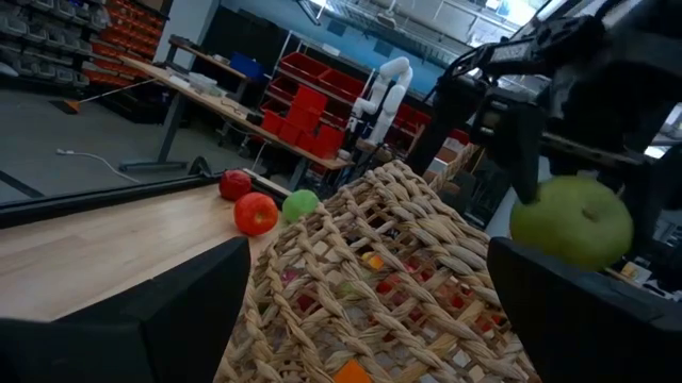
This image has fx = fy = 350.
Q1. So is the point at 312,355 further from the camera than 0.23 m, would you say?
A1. No

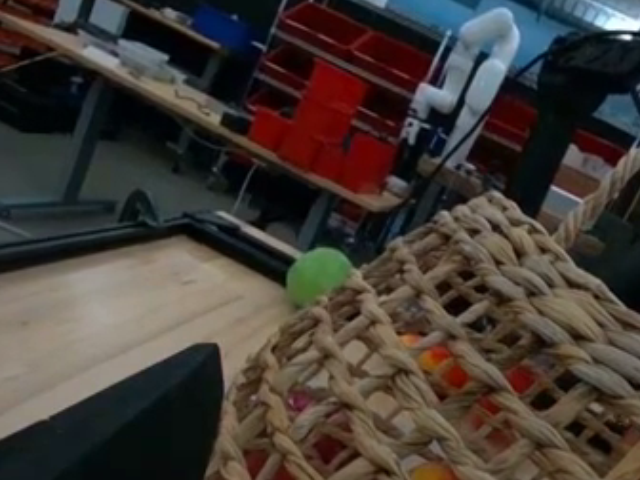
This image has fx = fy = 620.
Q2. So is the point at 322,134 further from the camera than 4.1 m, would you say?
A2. No

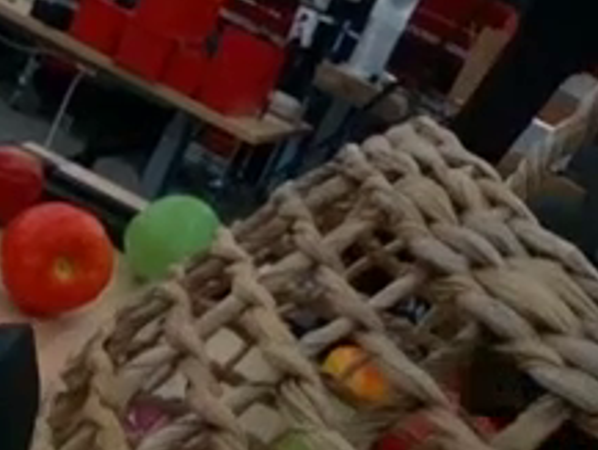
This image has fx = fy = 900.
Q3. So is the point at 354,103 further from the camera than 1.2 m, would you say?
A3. Yes

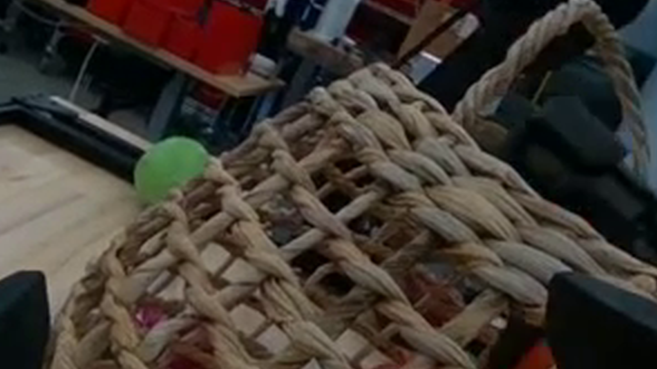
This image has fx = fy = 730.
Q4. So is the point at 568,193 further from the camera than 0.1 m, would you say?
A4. Yes

